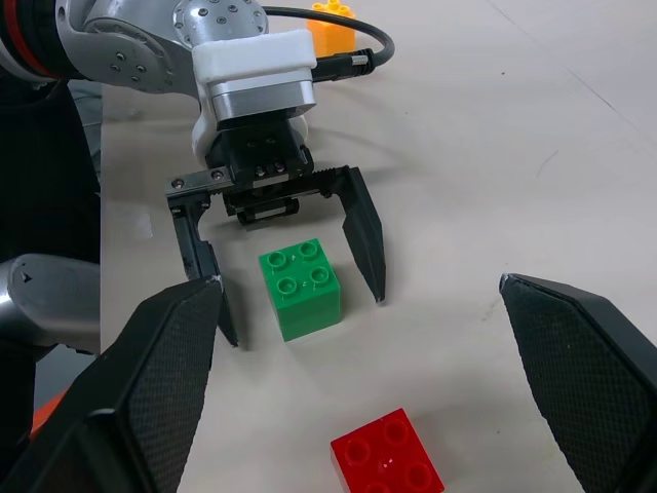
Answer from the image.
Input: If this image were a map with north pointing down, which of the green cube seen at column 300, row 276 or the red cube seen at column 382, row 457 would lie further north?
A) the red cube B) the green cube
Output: A) the red cube
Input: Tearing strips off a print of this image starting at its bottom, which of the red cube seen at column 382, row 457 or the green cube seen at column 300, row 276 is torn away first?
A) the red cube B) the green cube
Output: A) the red cube
